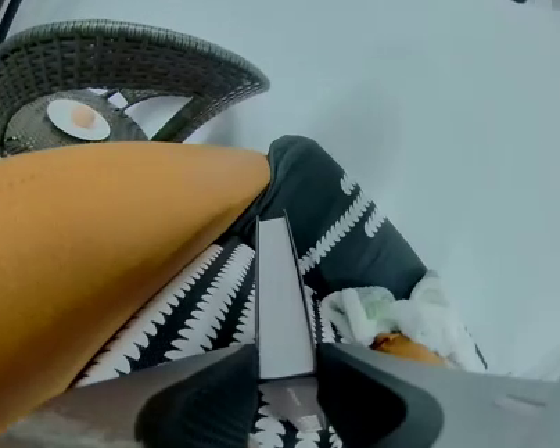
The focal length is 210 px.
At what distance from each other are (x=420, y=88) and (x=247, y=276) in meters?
0.65

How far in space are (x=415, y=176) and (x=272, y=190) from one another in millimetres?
404

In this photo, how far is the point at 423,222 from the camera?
55.8cm

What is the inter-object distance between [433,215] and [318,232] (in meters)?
0.37

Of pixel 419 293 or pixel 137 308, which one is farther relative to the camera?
pixel 419 293

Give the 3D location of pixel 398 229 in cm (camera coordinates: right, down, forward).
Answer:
(34.9, 1.4, 57.0)

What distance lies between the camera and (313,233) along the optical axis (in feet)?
1.67

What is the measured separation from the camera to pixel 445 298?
47.8 cm

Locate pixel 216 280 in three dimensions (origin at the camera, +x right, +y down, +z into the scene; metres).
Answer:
(-0.101, 0.090, 0.319)

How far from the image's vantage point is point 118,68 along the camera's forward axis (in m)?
0.15

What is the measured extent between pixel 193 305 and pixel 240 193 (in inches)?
6.67

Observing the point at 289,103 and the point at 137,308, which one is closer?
the point at 137,308

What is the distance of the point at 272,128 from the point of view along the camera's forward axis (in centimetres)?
53.5

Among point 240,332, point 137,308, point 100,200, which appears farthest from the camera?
point 240,332

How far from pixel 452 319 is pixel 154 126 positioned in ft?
3.29

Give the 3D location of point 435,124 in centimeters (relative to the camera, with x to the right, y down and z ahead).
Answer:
(42.8, -28.1, 47.5)

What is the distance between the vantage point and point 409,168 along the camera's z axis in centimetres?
52.1

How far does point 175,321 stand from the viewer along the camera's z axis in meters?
0.22

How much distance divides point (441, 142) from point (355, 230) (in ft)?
1.19

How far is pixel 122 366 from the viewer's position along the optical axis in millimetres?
148

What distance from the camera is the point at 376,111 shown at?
0.49 metres

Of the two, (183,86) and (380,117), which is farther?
(380,117)

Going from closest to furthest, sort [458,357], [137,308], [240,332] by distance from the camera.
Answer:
[137,308] < [240,332] < [458,357]
